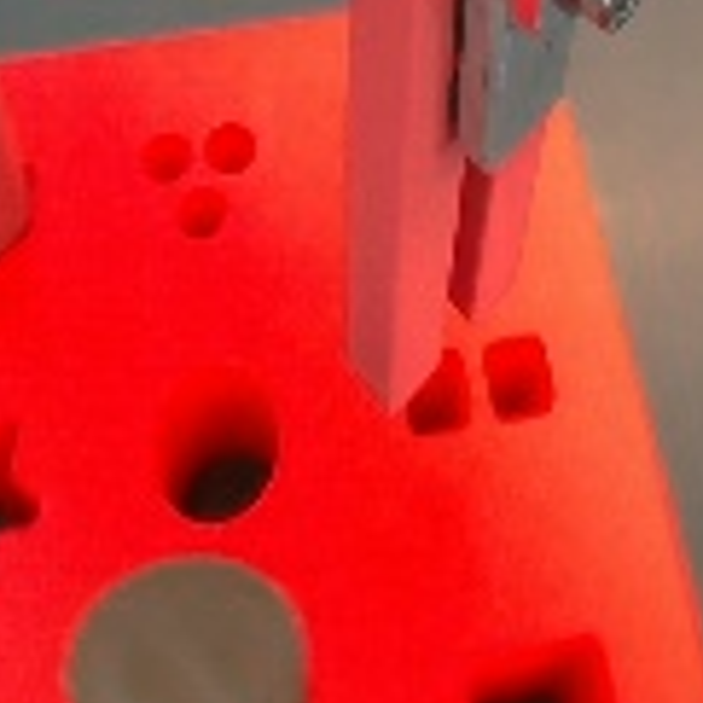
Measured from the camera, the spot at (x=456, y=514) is 24.9 cm away.
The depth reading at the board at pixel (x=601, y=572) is 24.4 cm.
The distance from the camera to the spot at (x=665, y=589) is 24.3 cm.
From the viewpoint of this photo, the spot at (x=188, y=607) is 13.9 cm away.
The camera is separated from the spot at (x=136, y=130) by 29.1 cm.
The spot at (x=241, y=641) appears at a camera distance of 13.7 cm.
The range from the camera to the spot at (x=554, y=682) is 26.4 cm.
